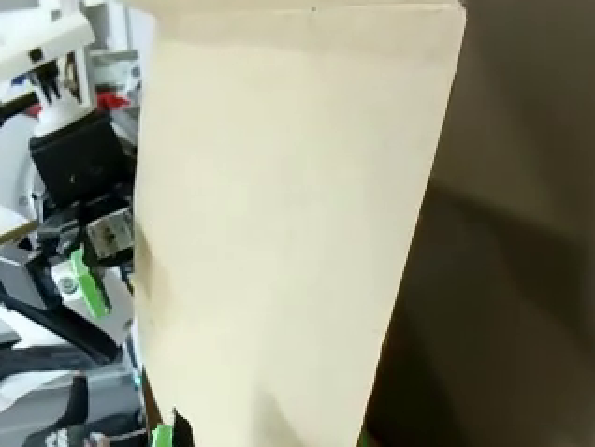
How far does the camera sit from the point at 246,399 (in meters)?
0.177

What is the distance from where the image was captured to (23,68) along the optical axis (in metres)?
0.373

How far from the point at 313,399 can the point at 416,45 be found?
72mm

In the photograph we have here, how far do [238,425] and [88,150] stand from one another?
248 millimetres

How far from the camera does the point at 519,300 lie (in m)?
0.185

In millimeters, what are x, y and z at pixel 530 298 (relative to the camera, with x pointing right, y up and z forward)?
(65, -20, 180)

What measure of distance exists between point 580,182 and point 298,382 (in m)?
0.081

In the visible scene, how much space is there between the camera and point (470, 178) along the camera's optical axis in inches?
7.86

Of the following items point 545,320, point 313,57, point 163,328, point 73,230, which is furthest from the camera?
point 73,230

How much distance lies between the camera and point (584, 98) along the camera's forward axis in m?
0.147

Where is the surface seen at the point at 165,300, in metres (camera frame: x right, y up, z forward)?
(-0.054, -0.031, 0.273)

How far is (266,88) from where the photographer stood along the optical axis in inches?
6.62

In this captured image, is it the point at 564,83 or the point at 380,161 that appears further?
the point at 564,83

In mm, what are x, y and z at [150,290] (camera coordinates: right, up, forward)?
(-67, -31, 307)

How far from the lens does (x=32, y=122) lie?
40.4 cm

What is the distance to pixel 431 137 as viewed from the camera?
0.105 meters

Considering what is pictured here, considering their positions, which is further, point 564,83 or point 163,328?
point 163,328

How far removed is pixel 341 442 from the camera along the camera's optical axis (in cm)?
12.2

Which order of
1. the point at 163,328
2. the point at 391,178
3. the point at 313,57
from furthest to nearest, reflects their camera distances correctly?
the point at 163,328 → the point at 313,57 → the point at 391,178

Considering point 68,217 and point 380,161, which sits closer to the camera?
point 380,161

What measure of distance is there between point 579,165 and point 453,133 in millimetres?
56

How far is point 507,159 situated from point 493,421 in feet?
0.274

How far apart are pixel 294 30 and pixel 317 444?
9.1cm
